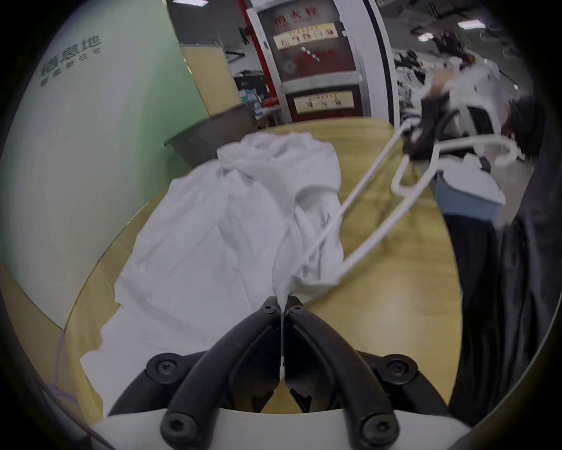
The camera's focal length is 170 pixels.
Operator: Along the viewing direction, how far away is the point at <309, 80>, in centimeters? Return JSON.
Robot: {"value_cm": 87.6}
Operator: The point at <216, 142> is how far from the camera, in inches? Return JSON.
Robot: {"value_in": 17.3}
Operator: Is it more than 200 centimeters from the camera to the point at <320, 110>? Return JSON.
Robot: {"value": false}
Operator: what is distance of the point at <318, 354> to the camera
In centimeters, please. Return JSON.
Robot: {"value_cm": 5.4}
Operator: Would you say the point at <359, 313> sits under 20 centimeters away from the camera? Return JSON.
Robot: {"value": true}
